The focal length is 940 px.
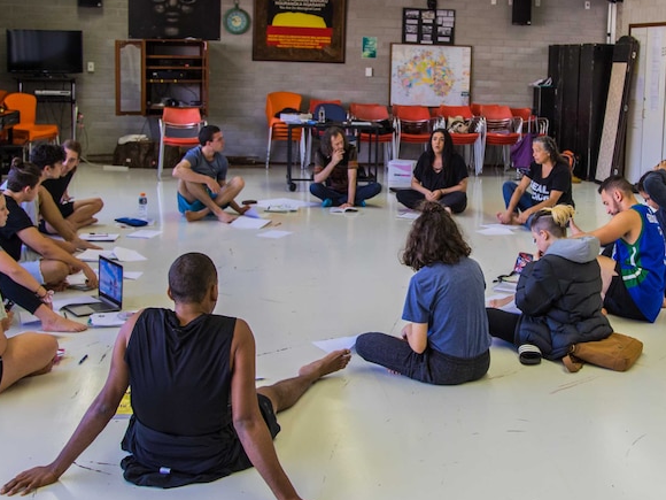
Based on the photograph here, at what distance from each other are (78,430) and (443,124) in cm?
1076

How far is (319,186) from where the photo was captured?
968 cm

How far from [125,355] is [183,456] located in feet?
1.41

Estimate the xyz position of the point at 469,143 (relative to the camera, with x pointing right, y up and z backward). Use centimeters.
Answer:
(188, 148, -1299)

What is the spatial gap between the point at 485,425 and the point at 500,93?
1116cm

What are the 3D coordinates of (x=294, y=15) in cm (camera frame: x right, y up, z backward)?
(-56, 344, -1364)

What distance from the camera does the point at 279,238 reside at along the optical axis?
7.93 m

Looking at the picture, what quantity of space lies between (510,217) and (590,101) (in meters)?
4.59

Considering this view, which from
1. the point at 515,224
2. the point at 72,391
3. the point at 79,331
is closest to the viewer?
the point at 72,391

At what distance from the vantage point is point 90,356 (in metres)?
4.66

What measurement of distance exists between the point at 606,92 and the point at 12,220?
9357 mm

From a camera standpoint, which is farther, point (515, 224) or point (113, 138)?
point (113, 138)

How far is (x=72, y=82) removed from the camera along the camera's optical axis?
12935 mm

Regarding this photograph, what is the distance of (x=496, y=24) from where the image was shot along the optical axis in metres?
14.3

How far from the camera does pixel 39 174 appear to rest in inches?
231

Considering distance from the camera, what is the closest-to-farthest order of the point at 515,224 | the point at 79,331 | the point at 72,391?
the point at 72,391 → the point at 79,331 → the point at 515,224

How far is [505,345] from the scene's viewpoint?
16.6 ft

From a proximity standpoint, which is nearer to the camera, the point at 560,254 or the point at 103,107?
the point at 560,254

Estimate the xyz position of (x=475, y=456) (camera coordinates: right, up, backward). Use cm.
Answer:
(55, -79, -365)

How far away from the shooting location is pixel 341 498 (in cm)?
327

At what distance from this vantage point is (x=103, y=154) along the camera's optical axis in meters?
13.5

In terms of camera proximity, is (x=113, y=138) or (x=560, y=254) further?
(x=113, y=138)

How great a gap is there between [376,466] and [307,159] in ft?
33.2
